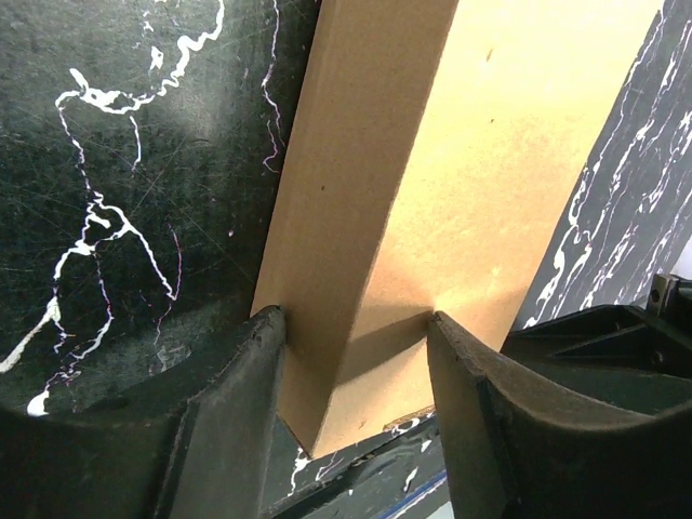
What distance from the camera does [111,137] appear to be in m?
0.114

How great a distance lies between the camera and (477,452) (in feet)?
0.285

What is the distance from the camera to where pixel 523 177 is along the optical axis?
0.147m

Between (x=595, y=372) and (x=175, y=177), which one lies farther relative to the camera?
(x=595, y=372)

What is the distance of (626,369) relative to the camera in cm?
18.4

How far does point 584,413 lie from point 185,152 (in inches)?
4.38

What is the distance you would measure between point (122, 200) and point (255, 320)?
4.7cm

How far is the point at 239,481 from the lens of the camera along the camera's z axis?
99mm

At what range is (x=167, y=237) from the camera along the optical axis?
0.135 m

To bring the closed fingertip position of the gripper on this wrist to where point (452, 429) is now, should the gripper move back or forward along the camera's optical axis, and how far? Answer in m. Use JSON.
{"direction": "back", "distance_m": 0.039}

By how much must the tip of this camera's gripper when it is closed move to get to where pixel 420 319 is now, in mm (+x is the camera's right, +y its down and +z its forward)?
(21, 0, 1)

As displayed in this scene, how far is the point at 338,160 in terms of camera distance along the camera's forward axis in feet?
0.427

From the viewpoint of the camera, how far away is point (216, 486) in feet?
0.274

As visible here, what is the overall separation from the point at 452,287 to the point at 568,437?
105mm

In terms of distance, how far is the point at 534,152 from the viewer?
145 mm

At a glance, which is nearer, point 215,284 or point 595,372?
point 215,284

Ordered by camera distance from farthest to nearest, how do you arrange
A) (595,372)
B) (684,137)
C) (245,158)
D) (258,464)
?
(684,137) > (595,372) > (245,158) > (258,464)

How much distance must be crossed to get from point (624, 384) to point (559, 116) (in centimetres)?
10.7

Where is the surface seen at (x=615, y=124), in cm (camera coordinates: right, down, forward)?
(17.0, -8.5, 28.7)

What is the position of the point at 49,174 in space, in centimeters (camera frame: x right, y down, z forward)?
(-6.9, -2.0, 11.0)

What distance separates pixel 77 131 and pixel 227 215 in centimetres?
4.7

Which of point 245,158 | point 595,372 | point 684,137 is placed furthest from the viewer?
point 684,137

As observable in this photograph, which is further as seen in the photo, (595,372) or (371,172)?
(595,372)

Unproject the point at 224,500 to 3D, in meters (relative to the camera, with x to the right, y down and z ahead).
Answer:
(-0.023, 0.046, 0.089)

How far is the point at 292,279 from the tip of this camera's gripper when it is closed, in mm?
23

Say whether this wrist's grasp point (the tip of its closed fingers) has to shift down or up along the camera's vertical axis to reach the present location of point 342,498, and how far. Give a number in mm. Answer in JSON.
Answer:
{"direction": "down", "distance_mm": 137}

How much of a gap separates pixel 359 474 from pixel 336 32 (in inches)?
10.77
